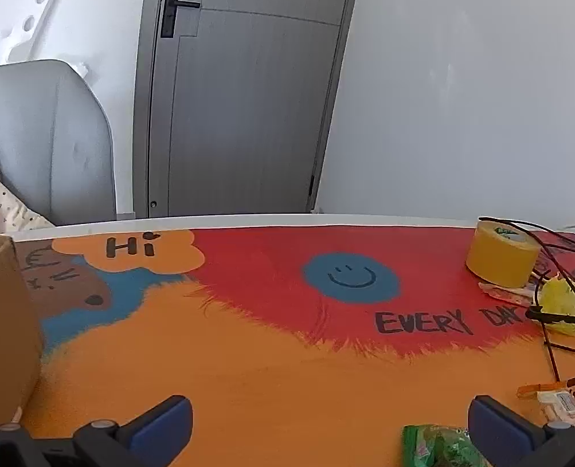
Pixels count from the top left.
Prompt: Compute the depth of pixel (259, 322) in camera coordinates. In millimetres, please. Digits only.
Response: 323

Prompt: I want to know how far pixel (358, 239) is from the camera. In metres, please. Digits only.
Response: 0.475

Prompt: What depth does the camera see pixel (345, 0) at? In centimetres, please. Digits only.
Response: 166.7

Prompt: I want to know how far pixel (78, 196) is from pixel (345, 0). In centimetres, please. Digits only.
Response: 144.1

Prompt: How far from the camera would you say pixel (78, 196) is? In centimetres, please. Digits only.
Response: 79.1

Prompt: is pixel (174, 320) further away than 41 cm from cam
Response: no

